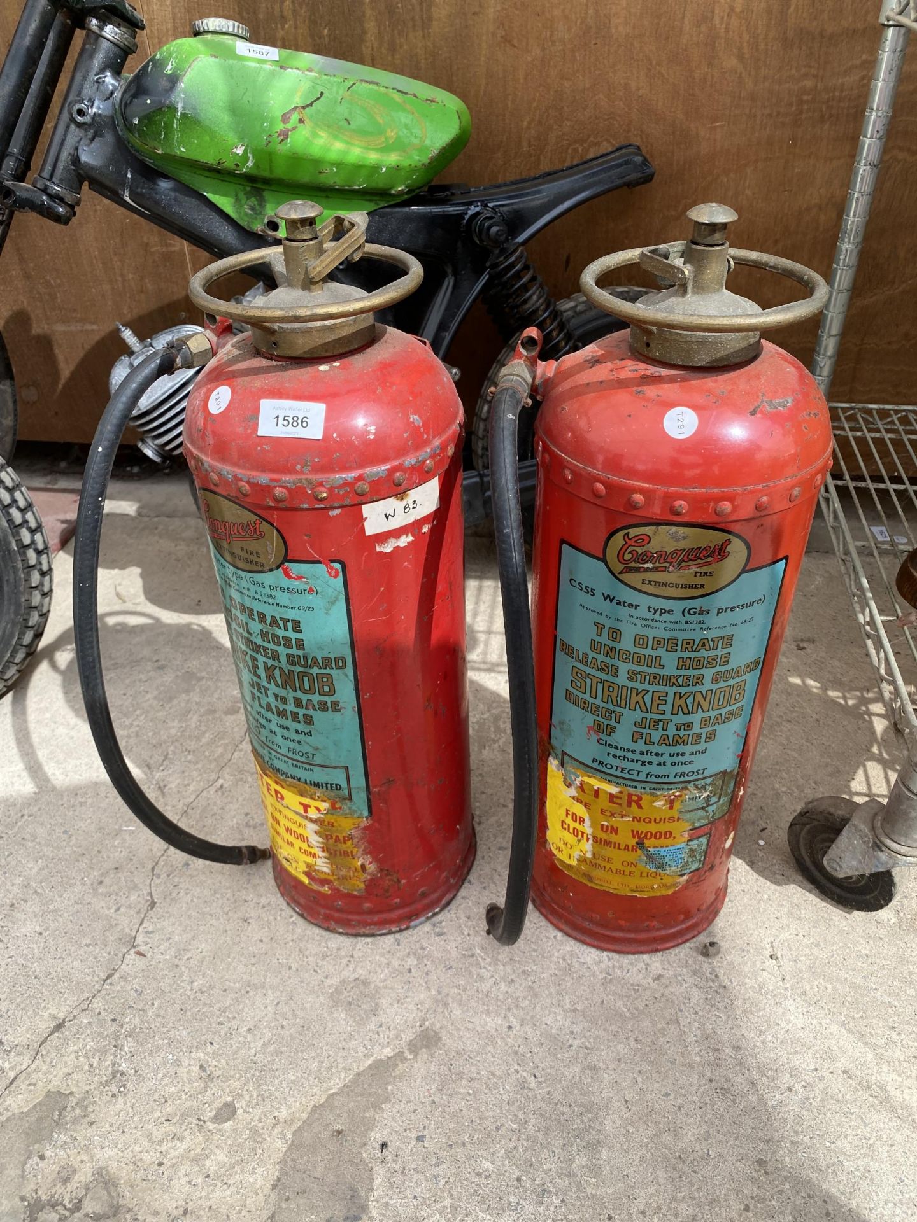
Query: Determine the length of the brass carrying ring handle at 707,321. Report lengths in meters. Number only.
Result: 0.163
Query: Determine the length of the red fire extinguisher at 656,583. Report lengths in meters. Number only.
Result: 0.550
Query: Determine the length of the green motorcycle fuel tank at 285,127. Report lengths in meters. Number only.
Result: 0.358
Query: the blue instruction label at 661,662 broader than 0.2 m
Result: no
